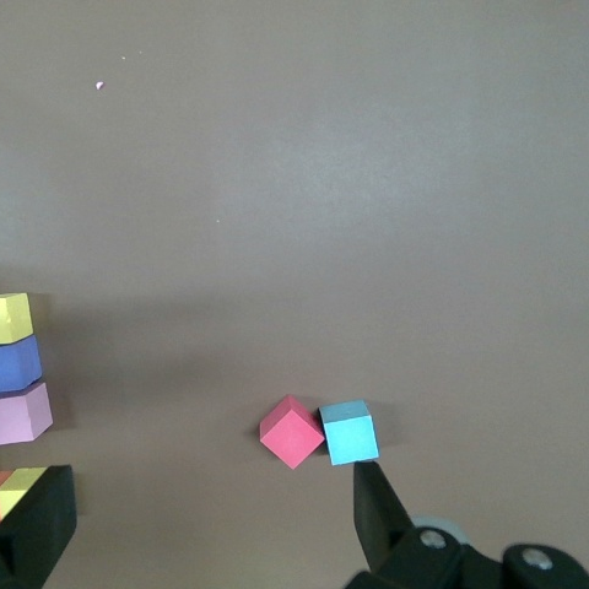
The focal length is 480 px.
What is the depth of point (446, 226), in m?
0.618
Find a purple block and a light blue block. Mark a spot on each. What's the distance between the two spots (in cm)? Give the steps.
Purple block: at (19, 416), depth ≈ 60.8 cm
Light blue block: at (349, 423), depth ≈ 60.3 cm
Difference across the image ≈ 42.3 cm
Depth difference = 60.8 - 60.3 = 0.5 cm
Straight-line distance = sqrt(difference across the image^2 + depth difference^2) = sqrt(42.3^2 + 0.5^2) = 42.3 cm
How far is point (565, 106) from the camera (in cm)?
59.2
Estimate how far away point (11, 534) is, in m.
0.113
